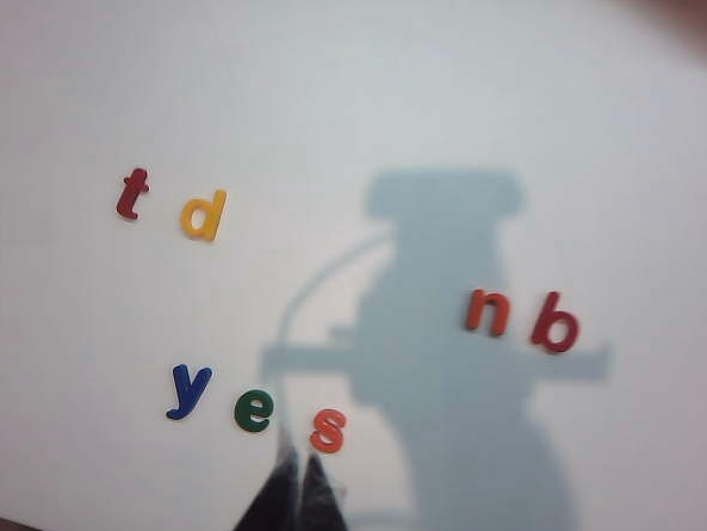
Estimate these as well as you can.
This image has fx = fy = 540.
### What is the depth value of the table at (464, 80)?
Its depth is about 32.5 centimetres.

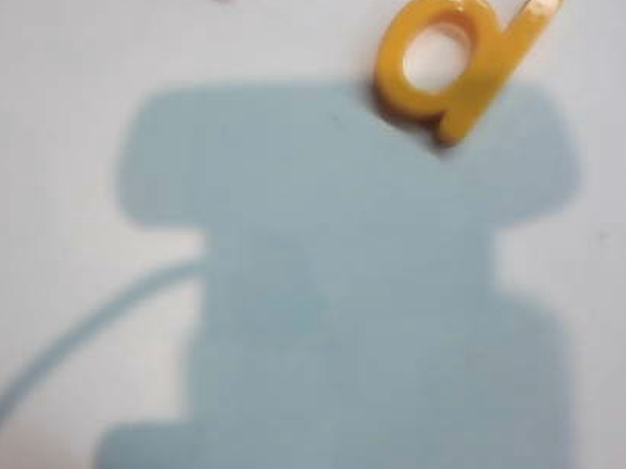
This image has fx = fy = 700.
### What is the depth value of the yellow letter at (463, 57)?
Its depth is about 13.1 centimetres.

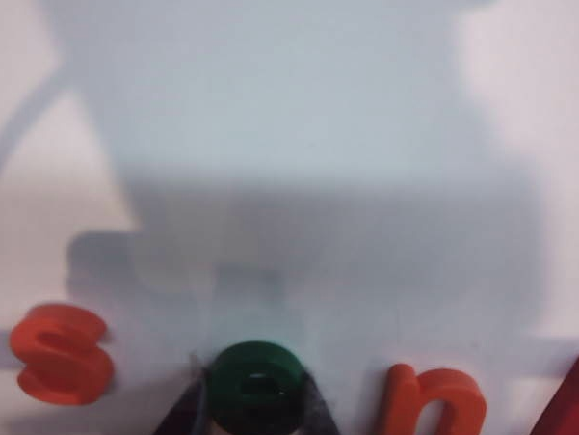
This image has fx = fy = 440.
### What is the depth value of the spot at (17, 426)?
Its depth is about 11.2 centimetres.

